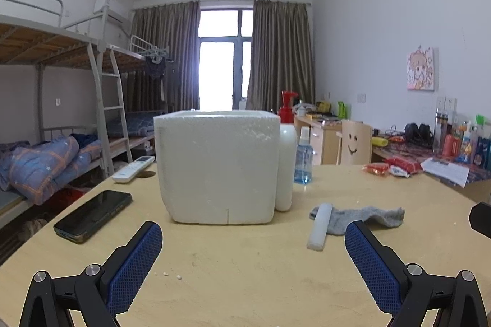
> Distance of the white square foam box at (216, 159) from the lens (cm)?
29.4 cm, roughly.
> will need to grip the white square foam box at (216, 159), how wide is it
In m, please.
Probably around 0.168 m.
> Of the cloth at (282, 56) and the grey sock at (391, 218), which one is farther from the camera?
The cloth lies farther out.
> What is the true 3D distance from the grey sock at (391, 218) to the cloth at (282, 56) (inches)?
144.5 in
